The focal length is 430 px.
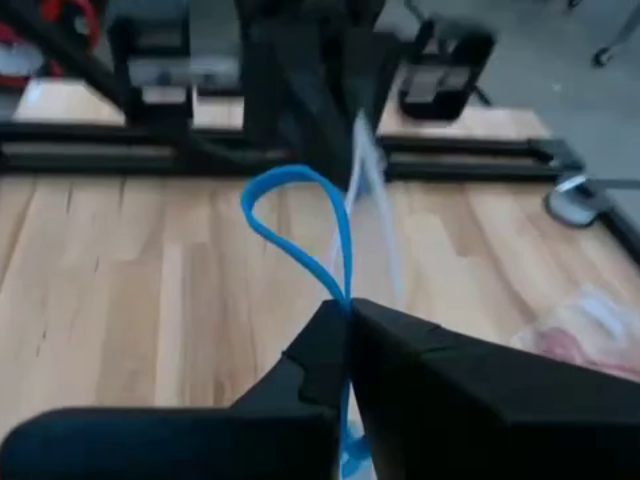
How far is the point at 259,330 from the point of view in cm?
37.3

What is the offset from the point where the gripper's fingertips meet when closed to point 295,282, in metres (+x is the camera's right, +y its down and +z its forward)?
(-0.030, 0.021, 0.305)

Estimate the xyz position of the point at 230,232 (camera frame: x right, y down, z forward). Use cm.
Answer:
(-9.3, -0.8, 44.0)

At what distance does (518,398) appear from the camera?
0.053 metres

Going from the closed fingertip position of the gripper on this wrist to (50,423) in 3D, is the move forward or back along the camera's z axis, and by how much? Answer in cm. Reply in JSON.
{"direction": "back", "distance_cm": 7.6}

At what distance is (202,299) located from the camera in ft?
1.254

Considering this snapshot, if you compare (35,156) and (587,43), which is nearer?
(35,156)

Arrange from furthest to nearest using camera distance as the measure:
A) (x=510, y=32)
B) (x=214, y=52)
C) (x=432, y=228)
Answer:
(x=510, y=32) → (x=432, y=228) → (x=214, y=52)

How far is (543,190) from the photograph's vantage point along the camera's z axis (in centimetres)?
59.7

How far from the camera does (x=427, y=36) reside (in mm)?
225

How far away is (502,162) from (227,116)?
38.3 centimetres

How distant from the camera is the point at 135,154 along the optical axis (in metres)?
0.472

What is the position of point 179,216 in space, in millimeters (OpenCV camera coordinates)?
(-146, -24, 442)

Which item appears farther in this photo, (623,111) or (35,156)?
(623,111)

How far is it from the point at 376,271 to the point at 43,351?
303 mm

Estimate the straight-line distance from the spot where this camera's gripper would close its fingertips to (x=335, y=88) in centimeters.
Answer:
12.1

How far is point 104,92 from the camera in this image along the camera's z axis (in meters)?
0.389

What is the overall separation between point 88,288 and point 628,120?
9.805ft

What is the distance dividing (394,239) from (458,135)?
0.879 ft

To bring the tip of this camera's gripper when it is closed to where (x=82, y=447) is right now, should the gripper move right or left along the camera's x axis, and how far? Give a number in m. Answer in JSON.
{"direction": "left", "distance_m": 0.025}

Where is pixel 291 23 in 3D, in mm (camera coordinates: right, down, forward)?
(-13, -93, 185)

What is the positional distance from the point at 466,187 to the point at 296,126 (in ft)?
1.399

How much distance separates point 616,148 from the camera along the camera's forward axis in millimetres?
2277

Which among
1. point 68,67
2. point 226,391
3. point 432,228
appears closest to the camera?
point 226,391

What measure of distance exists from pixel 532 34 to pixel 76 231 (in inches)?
142.77

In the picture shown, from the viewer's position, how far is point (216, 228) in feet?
1.446

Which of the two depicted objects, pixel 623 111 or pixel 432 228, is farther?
pixel 623 111
